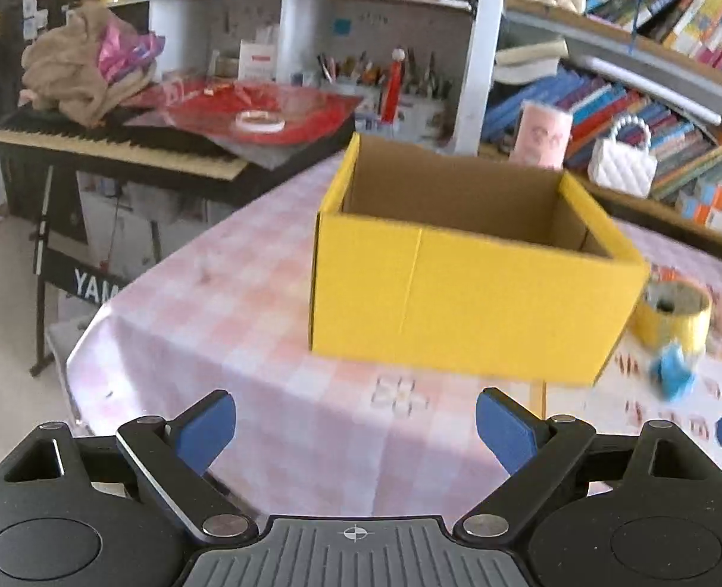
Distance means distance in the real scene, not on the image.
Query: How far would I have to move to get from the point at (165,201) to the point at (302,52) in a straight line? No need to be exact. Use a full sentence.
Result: Taking depth into account, the point at (165,201) and the point at (302,52) are 55 centimetres apart.
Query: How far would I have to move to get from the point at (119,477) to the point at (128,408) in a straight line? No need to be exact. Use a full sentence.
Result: Taking depth into account, the point at (119,477) and the point at (128,408) are 40 centimetres apart.
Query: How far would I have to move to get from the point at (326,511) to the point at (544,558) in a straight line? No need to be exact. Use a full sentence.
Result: Taking depth into account, the point at (326,511) and the point at (544,558) are 36 centimetres apart.
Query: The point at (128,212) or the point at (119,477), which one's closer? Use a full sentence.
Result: Weighing the point at (119,477) against the point at (128,212) for camera distance, the nearer is the point at (119,477).
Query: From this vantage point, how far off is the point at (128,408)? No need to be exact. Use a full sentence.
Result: Seen from the camera, the point at (128,408) lies at a depth of 42 centimetres.
